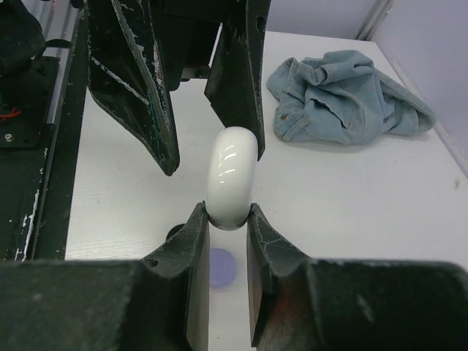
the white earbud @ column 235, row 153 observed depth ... 12.1cm.
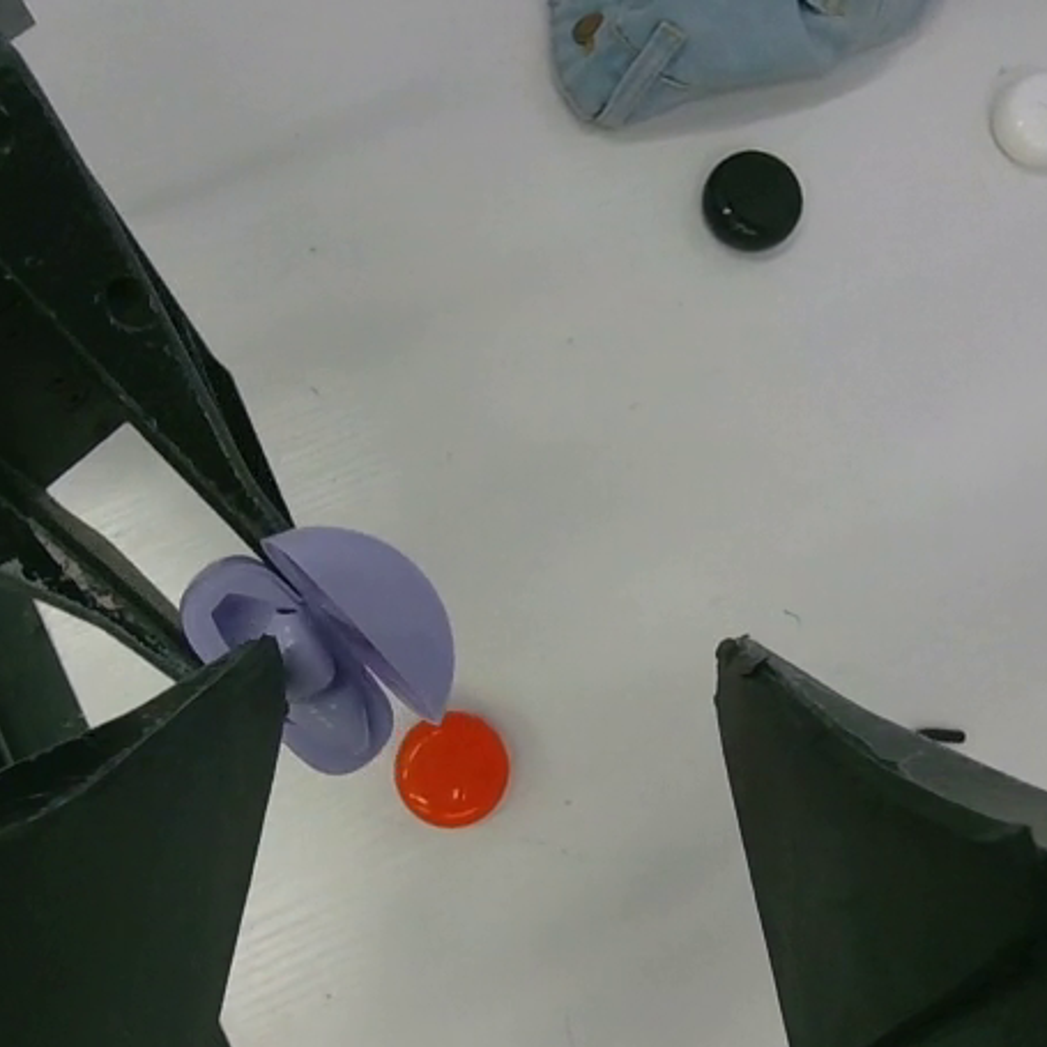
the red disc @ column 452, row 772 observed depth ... 37.8cm.
